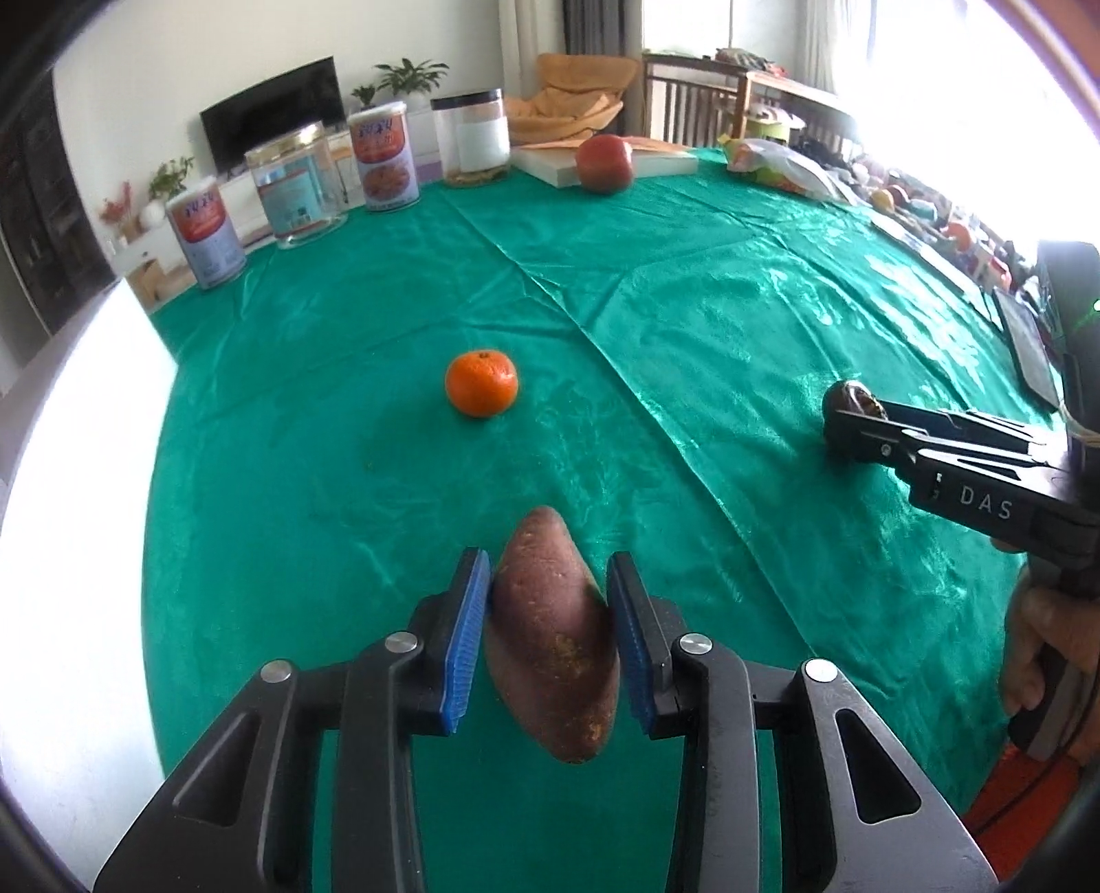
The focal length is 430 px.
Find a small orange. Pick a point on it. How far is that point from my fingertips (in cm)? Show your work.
Where the fingertips would meet: at (544, 565), depth ≈ 13.1 cm
Small orange: at (482, 382), depth ≈ 18.3 cm
Ahead = object depth - fingertip depth = 18.3 - 13.1 = 5.2 cm
Right of the fingertips ≈ -2.7 cm
Down from the fingertips ≈ -6.6 cm
Total distance = √(ahead² + right² + down²) = √(5.2² + (-2.7)² + (-6.6)²) = 8.8 cm
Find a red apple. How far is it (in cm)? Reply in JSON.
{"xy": [605, 169], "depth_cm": 34.3}
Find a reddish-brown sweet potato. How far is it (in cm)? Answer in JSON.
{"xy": [551, 655], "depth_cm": 9.5}
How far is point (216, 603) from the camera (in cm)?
14.3
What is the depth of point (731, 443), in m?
0.184
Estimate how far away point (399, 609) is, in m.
0.146
